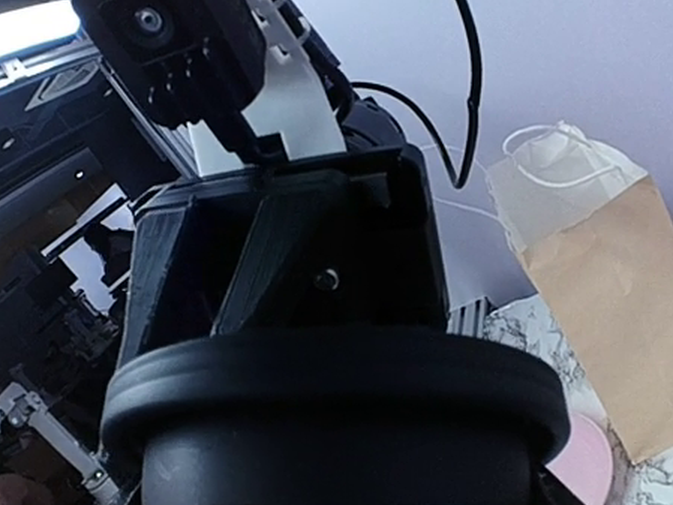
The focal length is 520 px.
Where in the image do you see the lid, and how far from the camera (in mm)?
(333, 427), 68 mm

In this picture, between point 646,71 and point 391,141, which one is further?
point 646,71

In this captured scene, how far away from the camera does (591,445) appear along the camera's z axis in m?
0.456

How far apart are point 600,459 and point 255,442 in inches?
19.18

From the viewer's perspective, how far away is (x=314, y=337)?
69mm

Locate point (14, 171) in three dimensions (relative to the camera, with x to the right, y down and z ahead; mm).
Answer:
(-2510, -614, 3458)

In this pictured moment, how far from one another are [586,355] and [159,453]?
37.2cm

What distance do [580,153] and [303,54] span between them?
14.51 inches

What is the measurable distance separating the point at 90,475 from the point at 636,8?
4.164ft

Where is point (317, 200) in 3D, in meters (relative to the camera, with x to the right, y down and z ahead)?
(-0.005, -0.013, 0.132)

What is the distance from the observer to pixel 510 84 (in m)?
0.660

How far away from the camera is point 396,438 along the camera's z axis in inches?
2.67

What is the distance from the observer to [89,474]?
93.6 centimetres

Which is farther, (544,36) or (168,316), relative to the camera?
(544,36)

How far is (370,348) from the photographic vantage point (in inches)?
2.67

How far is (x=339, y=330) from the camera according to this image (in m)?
0.069

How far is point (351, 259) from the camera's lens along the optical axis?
14.2 cm

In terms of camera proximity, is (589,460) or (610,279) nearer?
(610,279)
